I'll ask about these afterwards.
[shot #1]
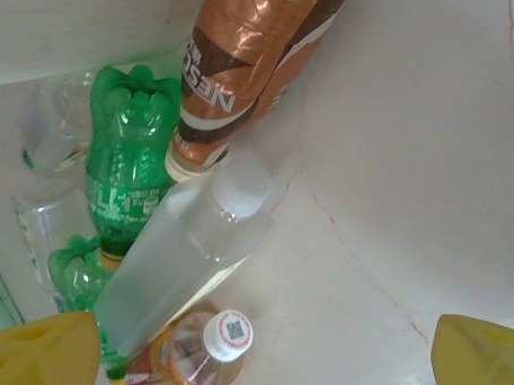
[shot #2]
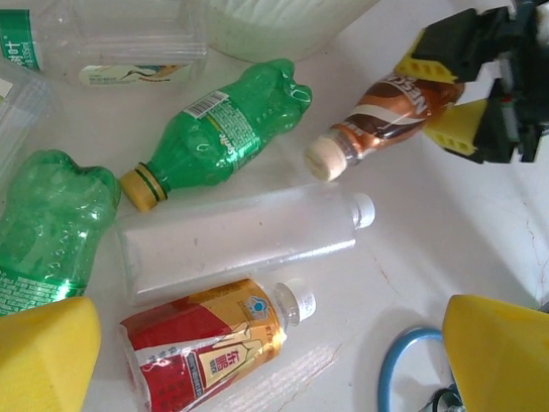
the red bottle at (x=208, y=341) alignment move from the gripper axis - Left by 1.4 inches; down by 4.8 inches
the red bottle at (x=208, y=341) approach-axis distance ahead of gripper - 3.8 inches
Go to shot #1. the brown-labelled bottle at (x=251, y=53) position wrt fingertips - Left by 0.2 inches; up by 1.3 inches; forward by 5.0 inches
